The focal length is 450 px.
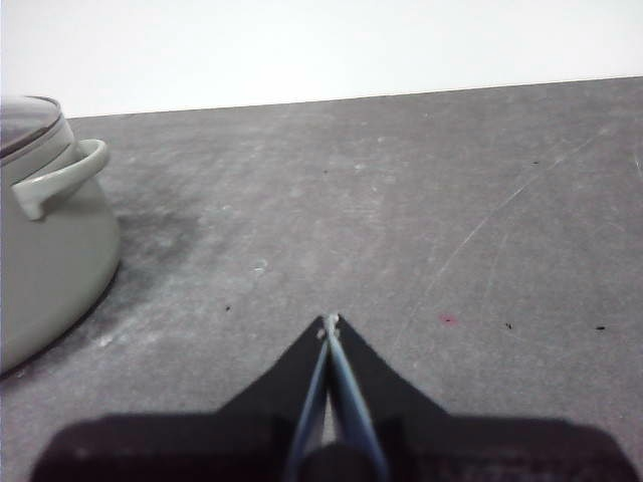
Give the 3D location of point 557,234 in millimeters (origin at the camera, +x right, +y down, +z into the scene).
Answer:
(181, -4, 362)

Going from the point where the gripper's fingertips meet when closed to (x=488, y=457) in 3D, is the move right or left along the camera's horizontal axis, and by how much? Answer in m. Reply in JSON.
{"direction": "right", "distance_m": 0.018}

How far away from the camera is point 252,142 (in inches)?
25.15

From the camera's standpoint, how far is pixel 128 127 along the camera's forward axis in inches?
30.63

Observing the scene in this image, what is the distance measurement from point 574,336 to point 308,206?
0.264m

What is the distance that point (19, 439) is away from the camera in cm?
26.1

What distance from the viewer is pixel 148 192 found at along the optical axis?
1.758 ft

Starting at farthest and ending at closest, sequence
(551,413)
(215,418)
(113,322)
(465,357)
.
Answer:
(113,322), (465,357), (551,413), (215,418)

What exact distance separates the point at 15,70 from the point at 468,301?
96.0 centimetres

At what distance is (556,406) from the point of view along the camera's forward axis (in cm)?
23.7

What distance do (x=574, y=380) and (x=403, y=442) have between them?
0.234m

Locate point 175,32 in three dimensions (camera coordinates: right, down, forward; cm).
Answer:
(-26.1, -35.1, 77.2)

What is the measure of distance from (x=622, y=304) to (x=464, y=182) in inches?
7.85

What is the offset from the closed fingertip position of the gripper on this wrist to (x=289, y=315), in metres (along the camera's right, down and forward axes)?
(-0.028, 0.028, 0.188)

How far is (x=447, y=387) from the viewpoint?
25.5 centimetres

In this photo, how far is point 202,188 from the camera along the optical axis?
1.723ft

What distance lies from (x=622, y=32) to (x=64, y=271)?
0.755m

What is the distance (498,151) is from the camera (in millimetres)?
509

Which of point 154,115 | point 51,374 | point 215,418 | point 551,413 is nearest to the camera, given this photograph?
point 215,418

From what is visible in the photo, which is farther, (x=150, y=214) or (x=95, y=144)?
(x=150, y=214)

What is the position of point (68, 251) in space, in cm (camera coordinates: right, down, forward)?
(-17.5, 0.8, 30.5)

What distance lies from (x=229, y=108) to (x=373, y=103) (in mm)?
260

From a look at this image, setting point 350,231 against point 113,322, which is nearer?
point 113,322

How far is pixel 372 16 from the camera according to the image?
27.62 inches

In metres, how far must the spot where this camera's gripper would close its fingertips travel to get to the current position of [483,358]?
0.169

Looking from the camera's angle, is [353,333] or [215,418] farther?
[353,333]

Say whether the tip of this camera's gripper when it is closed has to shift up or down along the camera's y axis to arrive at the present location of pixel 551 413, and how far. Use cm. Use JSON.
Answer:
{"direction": "down", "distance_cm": 6.4}
